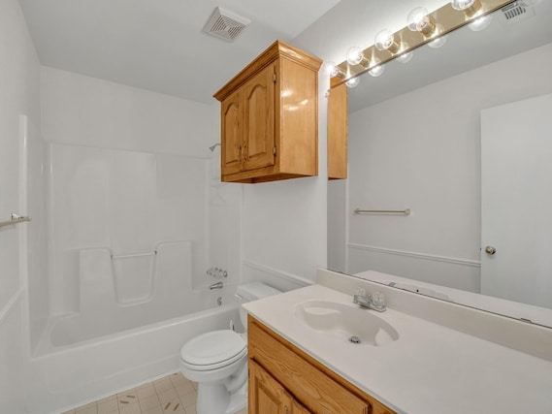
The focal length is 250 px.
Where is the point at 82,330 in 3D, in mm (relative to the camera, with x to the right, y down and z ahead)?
(-1707, 1088, 2161)

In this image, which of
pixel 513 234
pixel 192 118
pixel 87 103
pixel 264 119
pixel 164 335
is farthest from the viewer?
pixel 192 118

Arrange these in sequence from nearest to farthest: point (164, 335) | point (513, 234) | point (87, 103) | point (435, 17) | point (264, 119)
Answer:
point (513, 234), point (435, 17), point (264, 119), point (164, 335), point (87, 103)

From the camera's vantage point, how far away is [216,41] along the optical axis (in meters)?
1.80

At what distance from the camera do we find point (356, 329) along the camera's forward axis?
1.16 m

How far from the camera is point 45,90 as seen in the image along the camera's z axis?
2.11 meters

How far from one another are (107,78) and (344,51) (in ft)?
7.20

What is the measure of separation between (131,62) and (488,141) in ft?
8.18

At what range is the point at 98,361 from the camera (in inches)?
64.6

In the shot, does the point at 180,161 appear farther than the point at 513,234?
Yes

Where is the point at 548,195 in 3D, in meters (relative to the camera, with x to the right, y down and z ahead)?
(0.89, -0.04, 0.82)

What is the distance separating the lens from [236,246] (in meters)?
2.44

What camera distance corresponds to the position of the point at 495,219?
94 cm

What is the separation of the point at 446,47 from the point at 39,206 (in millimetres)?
2873

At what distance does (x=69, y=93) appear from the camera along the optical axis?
7.24 feet

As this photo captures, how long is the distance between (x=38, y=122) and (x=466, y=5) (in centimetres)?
286

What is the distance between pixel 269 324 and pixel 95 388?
152 centimetres

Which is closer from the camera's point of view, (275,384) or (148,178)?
(275,384)

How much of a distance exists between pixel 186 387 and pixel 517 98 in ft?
8.00

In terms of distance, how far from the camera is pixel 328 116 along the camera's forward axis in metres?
1.53

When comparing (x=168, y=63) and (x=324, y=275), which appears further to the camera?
(x=168, y=63)

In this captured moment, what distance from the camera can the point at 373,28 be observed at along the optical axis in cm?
132

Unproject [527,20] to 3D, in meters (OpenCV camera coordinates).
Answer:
(0.87, -0.64, 0.87)
